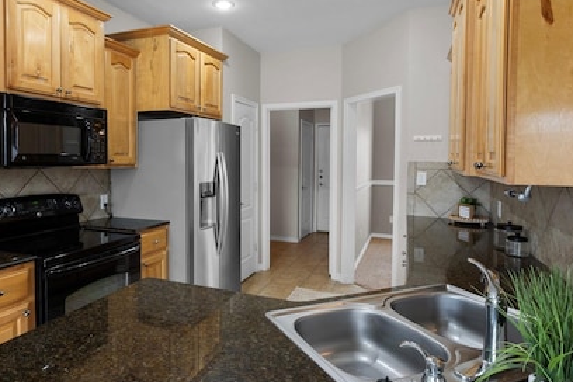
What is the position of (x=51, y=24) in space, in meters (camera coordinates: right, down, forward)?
(-1.38, -0.98, 2.09)

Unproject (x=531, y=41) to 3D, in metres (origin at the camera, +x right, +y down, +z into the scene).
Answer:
(0.76, -0.48, 1.29)

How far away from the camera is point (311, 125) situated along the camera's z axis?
22.7 feet

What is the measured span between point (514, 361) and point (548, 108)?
0.88 meters

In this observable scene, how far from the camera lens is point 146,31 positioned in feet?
9.57

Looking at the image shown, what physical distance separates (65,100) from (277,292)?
273cm

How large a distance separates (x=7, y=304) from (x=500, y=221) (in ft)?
9.79

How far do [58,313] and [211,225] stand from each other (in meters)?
1.36

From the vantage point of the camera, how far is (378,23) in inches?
145

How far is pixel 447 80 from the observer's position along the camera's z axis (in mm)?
3326

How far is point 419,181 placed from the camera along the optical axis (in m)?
3.39

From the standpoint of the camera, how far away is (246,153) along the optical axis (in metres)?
4.36

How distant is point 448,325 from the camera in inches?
60.6

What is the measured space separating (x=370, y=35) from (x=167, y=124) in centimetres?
227

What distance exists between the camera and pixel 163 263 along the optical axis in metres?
2.84

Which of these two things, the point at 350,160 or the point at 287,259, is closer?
the point at 350,160

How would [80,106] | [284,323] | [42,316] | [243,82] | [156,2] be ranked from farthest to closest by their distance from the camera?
[243,82] > [156,2] > [80,106] > [42,316] > [284,323]

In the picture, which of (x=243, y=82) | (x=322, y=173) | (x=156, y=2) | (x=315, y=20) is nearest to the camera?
(x=156, y=2)

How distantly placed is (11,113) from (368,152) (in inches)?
200

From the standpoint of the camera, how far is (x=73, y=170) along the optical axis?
272 cm

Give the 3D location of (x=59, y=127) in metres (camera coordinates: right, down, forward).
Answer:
(-1.37, -0.39, 2.18)

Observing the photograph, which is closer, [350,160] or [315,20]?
[315,20]
